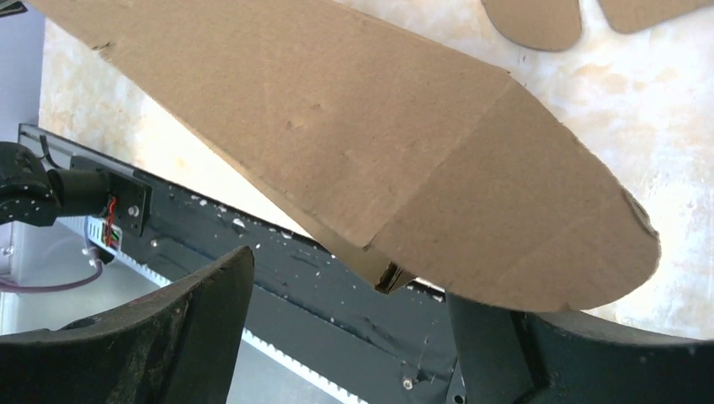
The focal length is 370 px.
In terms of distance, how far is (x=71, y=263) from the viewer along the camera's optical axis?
1.870 feet

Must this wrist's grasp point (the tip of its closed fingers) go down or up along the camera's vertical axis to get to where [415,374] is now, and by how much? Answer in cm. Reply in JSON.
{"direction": "down", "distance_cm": 11.7}

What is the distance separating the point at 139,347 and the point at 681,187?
277 mm

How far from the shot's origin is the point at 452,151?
4.10 inches

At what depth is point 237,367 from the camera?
39.6 cm

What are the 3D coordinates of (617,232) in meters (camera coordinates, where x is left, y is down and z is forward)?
(-0.074, 0.008, 0.103)

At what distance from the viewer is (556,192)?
4.00 inches

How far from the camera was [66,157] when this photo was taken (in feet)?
1.836

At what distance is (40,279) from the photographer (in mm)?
630

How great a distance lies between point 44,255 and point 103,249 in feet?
0.622

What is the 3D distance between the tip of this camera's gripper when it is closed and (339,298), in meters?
0.192

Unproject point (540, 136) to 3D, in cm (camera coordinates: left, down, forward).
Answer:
(-5.3, -2.0, 10.5)

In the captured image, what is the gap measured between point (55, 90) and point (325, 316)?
594 millimetres

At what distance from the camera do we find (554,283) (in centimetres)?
9.6

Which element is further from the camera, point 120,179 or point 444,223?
point 120,179

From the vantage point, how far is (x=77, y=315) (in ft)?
1.862

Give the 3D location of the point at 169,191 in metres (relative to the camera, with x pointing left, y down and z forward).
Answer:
(0.232, -0.016, 0.447)

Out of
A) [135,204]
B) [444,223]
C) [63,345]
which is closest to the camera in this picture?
[63,345]

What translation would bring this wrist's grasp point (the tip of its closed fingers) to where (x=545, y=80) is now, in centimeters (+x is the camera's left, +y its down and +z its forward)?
(-13.2, -10.5, 9.6)

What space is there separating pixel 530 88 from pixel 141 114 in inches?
18.06

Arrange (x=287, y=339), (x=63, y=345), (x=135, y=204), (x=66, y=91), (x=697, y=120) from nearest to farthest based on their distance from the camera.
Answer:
(x=63, y=345)
(x=697, y=120)
(x=287, y=339)
(x=135, y=204)
(x=66, y=91)

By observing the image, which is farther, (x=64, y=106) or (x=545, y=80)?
(x=64, y=106)

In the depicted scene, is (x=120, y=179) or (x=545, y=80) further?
(x=120, y=179)

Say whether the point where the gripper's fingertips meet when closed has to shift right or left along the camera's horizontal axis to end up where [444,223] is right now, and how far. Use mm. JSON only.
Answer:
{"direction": "right", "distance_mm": 28}

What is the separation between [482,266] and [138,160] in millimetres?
509

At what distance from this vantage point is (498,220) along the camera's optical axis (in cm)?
9.9

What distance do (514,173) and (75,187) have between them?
0.533m
